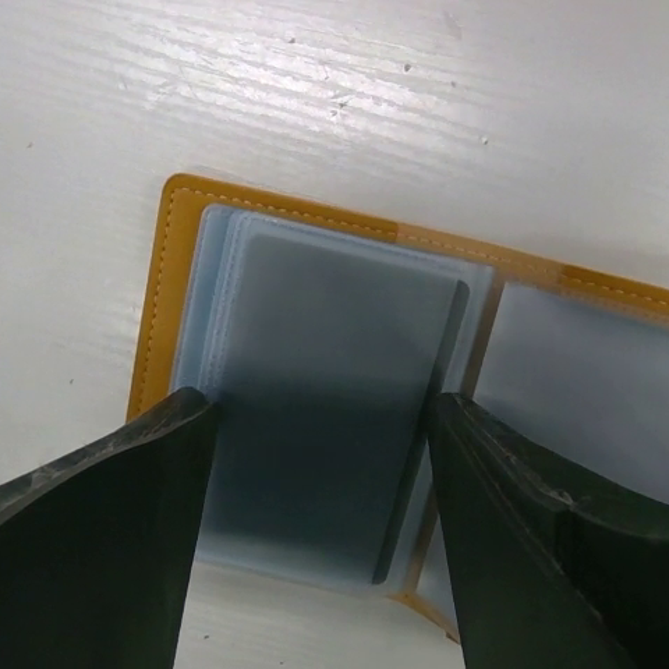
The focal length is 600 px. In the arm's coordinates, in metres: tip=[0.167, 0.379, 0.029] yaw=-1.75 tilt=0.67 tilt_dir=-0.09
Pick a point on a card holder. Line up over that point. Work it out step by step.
Card holder: pixel (329, 312)
Where the gripper would land: (322, 401)
Error right in the image ≈ 0.002 m
Error up in the image ≈ 0.023 m
Image right, in the arm's axes = (cos(yaw), sin(yaw)) = (cos(-1.75), sin(-1.75)) = (-0.178, -0.984)
Image up, in the arm's axes = (-sin(yaw), cos(yaw)) = (0.984, -0.178)
Move = error right · image right + error up · image up = 0.002 · (-0.178, -0.984) + 0.023 · (0.984, -0.178) = (0.022, -0.006) m
New position = tip + move = (0.167, 0.379) + (0.022, -0.006) = (0.189, 0.373) m
Length of the move = √(0.022² + (-0.006)²) = 0.023 m
Lined up already (within 0.02 m)? 0.023 ≥ 0.02, so no
